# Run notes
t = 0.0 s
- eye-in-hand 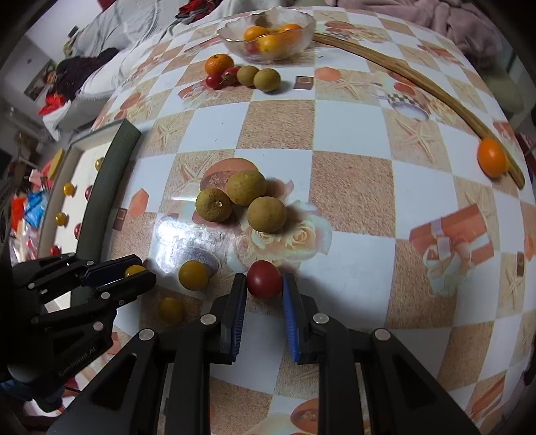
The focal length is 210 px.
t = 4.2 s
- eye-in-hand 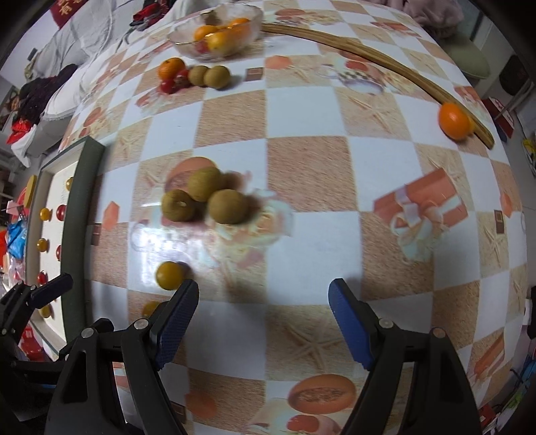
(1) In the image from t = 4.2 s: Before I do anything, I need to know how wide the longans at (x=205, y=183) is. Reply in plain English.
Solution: About 28 millimeters across.
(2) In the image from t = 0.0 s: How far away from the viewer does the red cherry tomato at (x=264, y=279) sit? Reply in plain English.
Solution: The red cherry tomato at (x=264, y=279) sits about 114 millimeters away.
